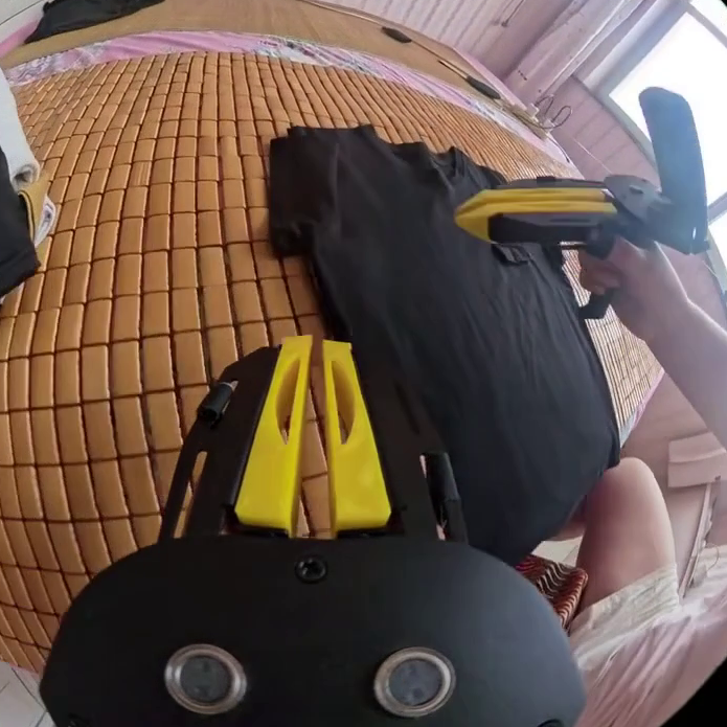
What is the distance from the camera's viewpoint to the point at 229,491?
63 mm

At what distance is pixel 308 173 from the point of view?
0.298m

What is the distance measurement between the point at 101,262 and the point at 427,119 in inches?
26.13

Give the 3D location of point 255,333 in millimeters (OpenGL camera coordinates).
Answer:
(-89, 25, -233)

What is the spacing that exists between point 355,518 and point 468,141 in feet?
2.510

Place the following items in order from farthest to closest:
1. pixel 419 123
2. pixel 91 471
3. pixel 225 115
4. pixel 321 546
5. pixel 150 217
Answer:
pixel 419 123 → pixel 225 115 → pixel 150 217 → pixel 91 471 → pixel 321 546

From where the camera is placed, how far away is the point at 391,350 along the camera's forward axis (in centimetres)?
28.9

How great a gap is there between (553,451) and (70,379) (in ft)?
1.773

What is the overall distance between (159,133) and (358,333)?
355 millimetres

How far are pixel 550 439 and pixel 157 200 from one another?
0.555 meters

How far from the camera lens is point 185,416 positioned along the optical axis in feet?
0.631

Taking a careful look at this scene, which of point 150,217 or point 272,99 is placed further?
point 272,99

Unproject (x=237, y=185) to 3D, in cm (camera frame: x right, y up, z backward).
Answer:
(-13.3, 19.3, -26.2)

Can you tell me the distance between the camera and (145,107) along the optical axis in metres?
0.232

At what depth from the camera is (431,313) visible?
1.069 ft

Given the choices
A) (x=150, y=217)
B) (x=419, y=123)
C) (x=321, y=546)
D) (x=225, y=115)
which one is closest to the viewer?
(x=321, y=546)

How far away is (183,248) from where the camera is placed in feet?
0.741

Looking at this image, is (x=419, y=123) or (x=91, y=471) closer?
(x=91, y=471)

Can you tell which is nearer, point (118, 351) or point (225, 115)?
point (118, 351)

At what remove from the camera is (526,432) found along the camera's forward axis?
1.115ft

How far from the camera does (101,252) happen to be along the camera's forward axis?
0.187m

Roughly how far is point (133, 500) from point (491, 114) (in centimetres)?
128.4

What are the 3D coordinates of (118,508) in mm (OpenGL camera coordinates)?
(-175, -114, -154)
